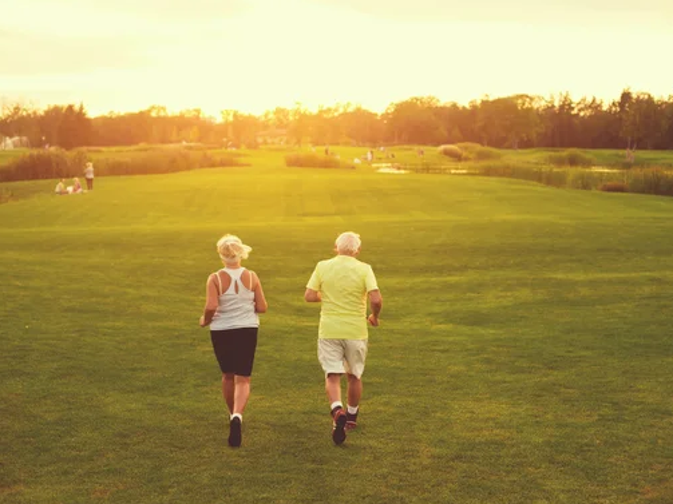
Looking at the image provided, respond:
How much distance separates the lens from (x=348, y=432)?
905cm

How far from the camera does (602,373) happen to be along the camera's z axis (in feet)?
38.5

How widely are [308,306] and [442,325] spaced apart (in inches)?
143

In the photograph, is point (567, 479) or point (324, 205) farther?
point (324, 205)

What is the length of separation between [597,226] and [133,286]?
1842 cm

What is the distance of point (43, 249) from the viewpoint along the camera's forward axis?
1020 inches

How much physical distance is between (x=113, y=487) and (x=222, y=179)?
152 feet

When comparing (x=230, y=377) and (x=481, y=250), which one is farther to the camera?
(x=481, y=250)

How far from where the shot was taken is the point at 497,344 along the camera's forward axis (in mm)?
13907

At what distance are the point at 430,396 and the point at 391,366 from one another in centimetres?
180

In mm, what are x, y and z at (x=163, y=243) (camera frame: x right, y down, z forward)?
(-6013, -280, 26322)

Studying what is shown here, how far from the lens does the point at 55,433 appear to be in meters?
8.86

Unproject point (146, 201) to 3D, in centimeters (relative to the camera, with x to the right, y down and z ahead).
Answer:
(-1054, -282, 4191)

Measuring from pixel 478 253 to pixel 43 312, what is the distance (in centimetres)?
1395

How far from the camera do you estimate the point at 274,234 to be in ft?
92.3

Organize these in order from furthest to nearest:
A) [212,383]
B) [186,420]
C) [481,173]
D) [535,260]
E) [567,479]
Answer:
[481,173], [535,260], [212,383], [186,420], [567,479]

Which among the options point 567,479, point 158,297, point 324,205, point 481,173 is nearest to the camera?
point 567,479

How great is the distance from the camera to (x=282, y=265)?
22754 millimetres

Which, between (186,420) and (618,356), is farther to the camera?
(618,356)

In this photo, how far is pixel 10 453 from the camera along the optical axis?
821 centimetres

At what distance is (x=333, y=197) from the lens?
4292 cm

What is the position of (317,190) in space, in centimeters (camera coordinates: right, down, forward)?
(-113, -371, 4540)

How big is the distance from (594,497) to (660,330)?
832 centimetres
